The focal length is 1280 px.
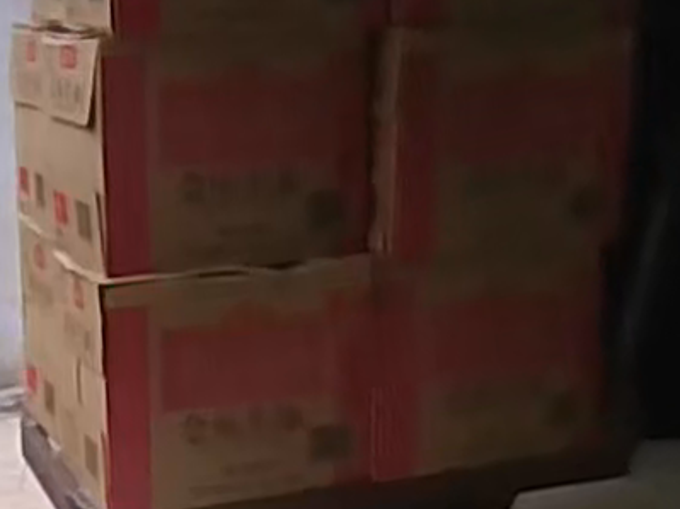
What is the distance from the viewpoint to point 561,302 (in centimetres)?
180.6

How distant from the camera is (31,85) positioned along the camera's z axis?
5.883ft

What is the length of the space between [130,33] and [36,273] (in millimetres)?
533

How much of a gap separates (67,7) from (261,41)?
28.3cm

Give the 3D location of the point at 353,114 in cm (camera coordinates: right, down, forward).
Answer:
(1.7, -18.2, 167.1)

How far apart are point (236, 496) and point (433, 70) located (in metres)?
0.62

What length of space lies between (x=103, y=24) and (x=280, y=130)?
268 millimetres

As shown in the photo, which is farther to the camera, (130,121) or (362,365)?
(362,365)

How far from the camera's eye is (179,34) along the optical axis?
1552 millimetres

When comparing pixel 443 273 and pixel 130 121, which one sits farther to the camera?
pixel 443 273

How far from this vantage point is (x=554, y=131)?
1.77m

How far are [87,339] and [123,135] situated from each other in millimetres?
273

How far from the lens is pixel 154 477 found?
1.65m

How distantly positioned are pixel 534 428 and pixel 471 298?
251mm

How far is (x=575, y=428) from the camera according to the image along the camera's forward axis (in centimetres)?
192.7

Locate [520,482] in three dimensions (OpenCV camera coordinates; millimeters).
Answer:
(270, 344, 1976)

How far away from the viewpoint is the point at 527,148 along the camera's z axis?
1.76m

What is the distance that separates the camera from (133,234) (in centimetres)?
158.1

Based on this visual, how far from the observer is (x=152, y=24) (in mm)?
1531

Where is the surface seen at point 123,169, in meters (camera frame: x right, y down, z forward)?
(-0.267, -0.105, 1.558)

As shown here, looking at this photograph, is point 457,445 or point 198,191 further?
point 457,445
